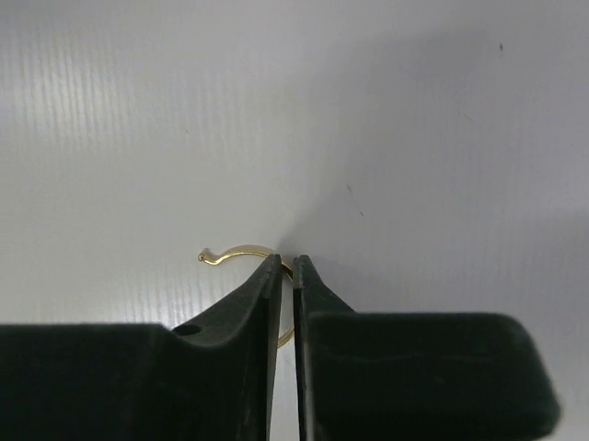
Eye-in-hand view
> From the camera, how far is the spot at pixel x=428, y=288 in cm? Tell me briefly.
The camera is 15.2 cm from the spot at pixel x=428, y=288.
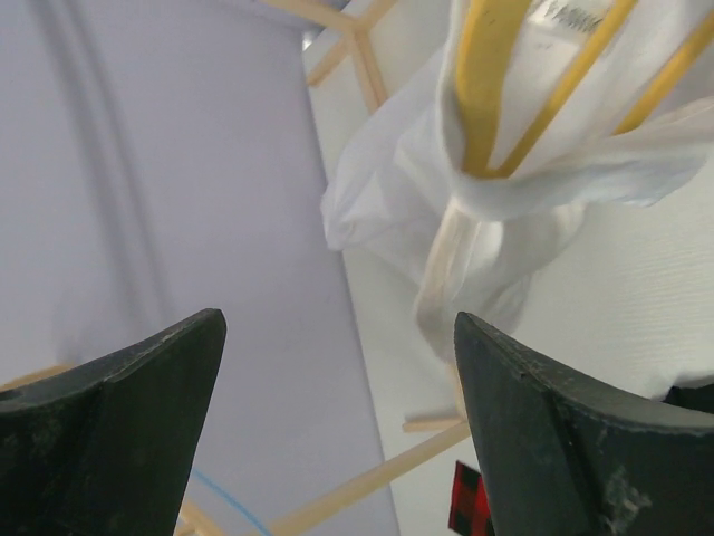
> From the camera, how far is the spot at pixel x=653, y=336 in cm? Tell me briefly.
The camera is 41.7 cm from the spot at pixel x=653, y=336.
